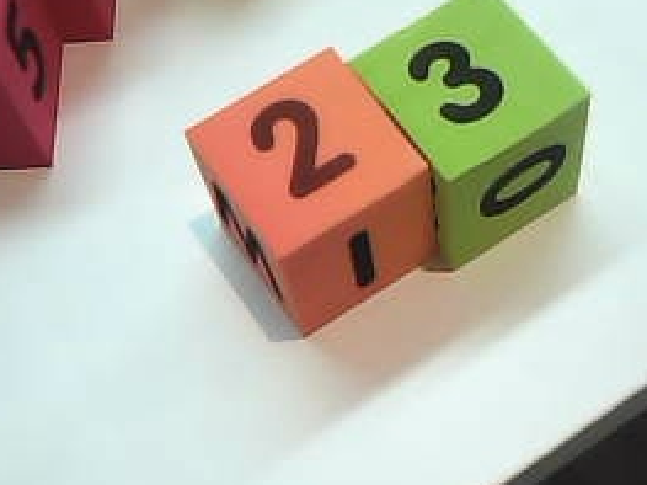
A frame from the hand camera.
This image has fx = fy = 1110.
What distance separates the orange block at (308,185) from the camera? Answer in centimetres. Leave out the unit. 30.8
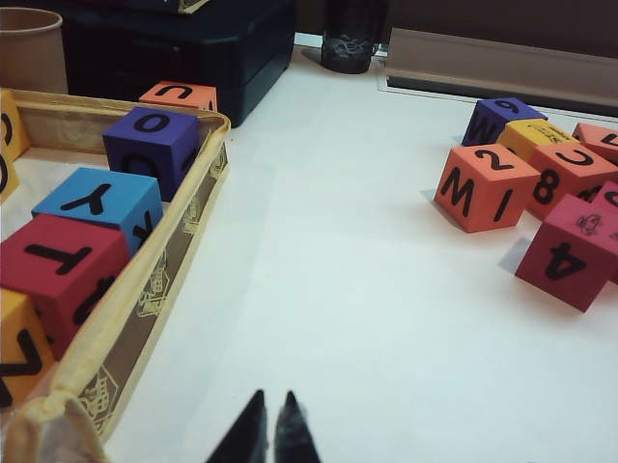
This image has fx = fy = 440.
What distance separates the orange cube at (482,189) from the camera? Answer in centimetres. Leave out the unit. 33.0
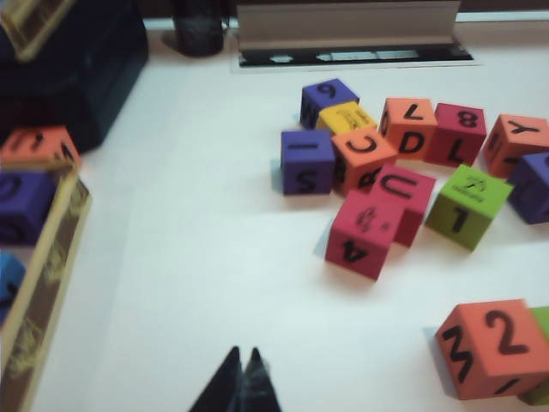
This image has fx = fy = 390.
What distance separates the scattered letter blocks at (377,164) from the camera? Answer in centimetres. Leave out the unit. 38.5
